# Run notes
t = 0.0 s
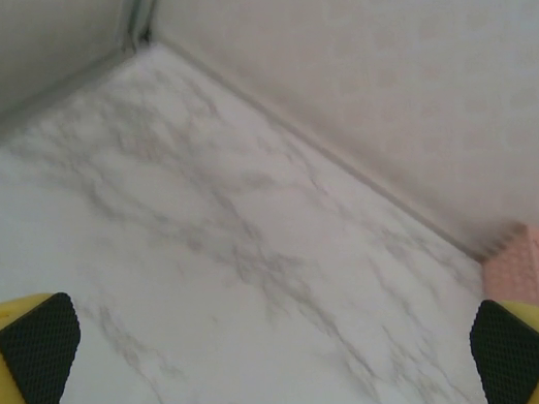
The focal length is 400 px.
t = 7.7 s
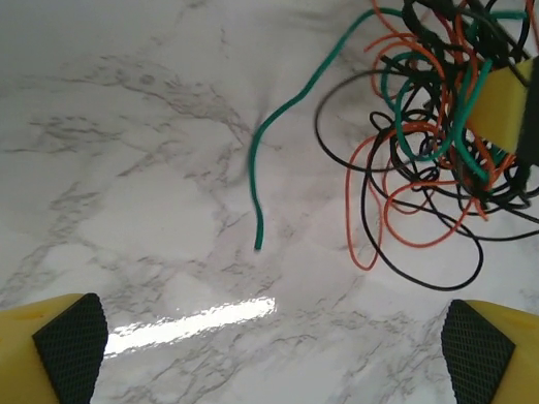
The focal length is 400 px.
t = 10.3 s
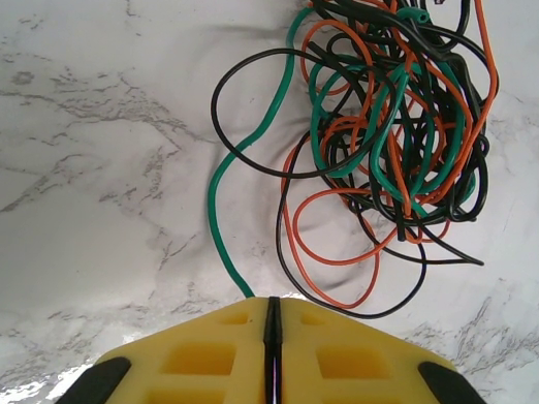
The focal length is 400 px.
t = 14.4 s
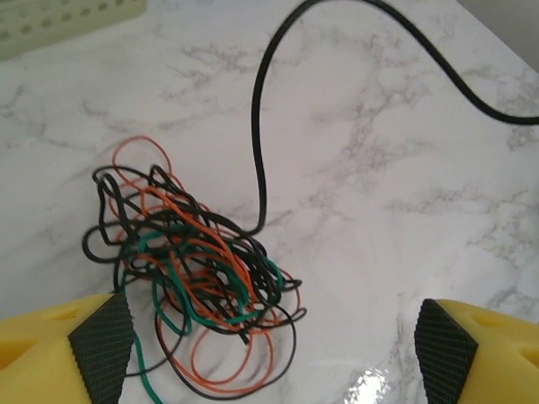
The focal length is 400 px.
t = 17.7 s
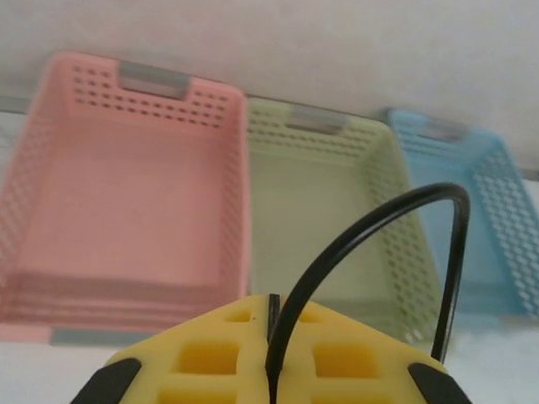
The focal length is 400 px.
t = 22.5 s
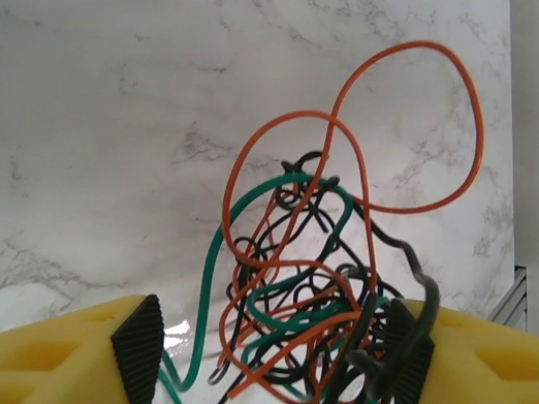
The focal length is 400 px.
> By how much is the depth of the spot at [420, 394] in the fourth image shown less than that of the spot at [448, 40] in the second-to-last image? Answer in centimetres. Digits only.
19.9
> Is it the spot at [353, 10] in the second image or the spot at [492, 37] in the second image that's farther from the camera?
spot at [353, 10] in the second image
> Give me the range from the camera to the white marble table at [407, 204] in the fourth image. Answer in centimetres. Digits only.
34.4
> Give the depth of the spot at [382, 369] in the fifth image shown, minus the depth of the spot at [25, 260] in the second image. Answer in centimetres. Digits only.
-8.5
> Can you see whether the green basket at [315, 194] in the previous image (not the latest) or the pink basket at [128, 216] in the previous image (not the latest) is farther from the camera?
green basket
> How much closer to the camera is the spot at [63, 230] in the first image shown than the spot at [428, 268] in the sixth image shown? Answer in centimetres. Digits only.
4.9
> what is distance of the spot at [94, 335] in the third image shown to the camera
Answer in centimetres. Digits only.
13.6
